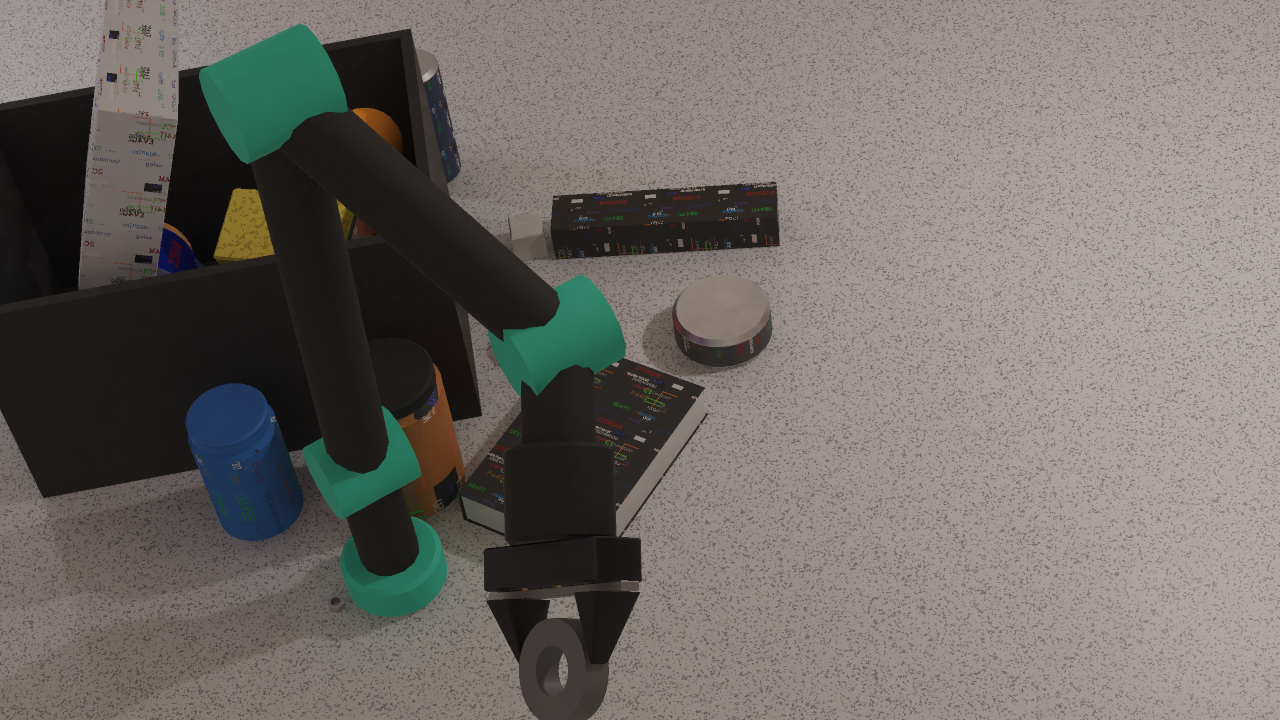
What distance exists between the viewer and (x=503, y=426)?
74.26 inches

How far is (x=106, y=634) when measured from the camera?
178.1 cm

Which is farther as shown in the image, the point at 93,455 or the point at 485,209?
the point at 485,209

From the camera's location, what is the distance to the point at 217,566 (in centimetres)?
181.6

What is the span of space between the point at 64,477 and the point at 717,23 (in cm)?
79.3

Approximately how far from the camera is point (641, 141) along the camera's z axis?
6.930 ft

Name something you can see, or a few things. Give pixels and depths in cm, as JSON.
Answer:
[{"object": "jar", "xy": [244, 462], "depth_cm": 175.3}, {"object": "box", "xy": [130, 142], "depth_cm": 169.2}]

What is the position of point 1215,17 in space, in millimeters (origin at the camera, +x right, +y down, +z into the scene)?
(557, -332, 2144)

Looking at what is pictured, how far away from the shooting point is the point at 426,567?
1.748m

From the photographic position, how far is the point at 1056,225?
197.7cm

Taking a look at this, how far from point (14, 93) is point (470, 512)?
784 millimetres

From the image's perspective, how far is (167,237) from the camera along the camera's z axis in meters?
1.878

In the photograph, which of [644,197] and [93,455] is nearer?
[93,455]

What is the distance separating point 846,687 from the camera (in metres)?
1.671

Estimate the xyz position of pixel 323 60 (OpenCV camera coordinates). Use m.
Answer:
(-0.189, -0.179, 1.324)

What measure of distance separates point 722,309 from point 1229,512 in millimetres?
455

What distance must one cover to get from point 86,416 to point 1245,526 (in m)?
0.938

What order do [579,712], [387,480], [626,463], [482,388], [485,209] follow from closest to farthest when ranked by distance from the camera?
[579,712], [387,480], [626,463], [482,388], [485,209]
